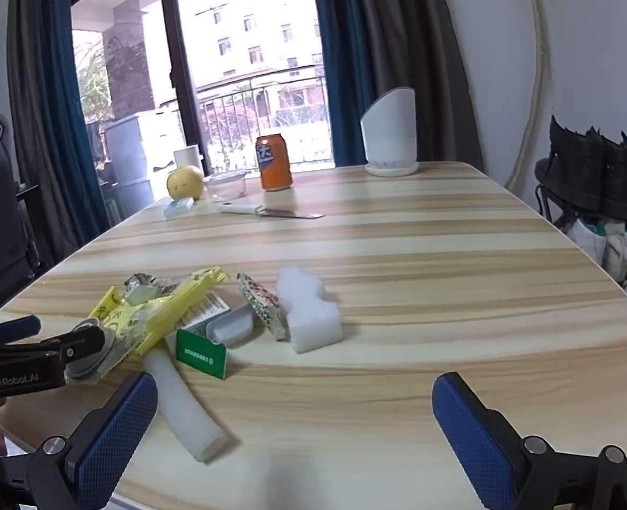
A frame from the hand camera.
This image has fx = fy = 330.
In camera coordinates, the spot at (466, 452) has a depth of 8 centimeters.
Looking through the camera, the spot at (347, 379) is about 18 centimeters away.
The spot at (358, 261) and the spot at (306, 443) sit about 20 centimeters from each other.
